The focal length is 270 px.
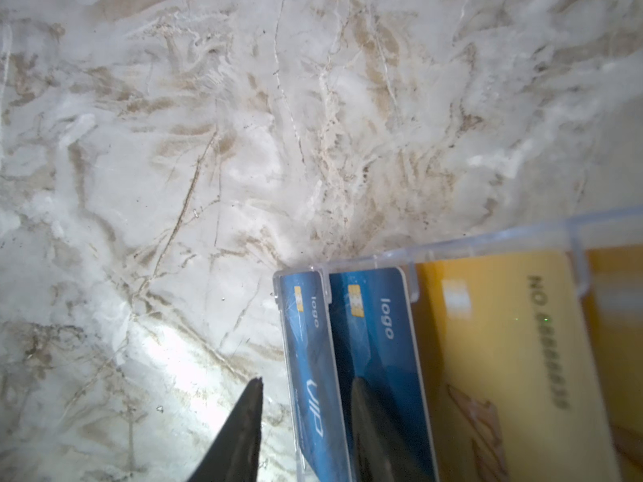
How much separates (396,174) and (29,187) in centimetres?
23.5

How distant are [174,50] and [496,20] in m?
0.194

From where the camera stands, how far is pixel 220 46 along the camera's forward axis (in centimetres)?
16.7

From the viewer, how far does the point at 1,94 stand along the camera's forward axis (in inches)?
6.92

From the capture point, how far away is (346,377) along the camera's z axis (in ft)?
0.330

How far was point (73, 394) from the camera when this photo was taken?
155mm

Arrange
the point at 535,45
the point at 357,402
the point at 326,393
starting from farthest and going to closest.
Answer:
the point at 535,45, the point at 326,393, the point at 357,402

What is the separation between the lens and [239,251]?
155 mm

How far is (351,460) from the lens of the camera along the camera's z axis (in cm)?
9.3

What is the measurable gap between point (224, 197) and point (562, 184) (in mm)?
183

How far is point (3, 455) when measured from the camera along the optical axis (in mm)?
155

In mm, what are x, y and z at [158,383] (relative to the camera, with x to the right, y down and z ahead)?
(-95, 77, 152)

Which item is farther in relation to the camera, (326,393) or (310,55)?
(310,55)

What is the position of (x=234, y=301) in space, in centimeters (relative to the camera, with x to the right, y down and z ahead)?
(-5.0, 3.3, 15.3)

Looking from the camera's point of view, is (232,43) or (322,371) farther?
(232,43)

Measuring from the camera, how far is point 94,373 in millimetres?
155

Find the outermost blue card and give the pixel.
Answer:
(303,333)

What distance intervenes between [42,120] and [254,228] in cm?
16.5
